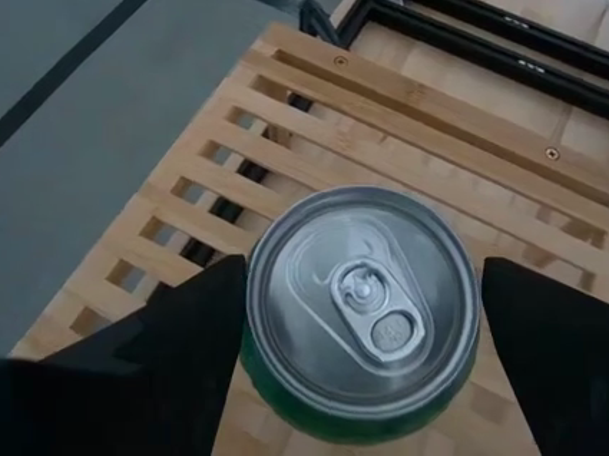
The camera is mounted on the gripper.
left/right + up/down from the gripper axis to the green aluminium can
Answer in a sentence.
The end effector points straight at the green aluminium can after shifting 0.4 cm to the left and 0.7 cm down.

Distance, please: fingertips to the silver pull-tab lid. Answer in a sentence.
Right now, the silver pull-tab lid is 0.7 cm from the gripper tips.

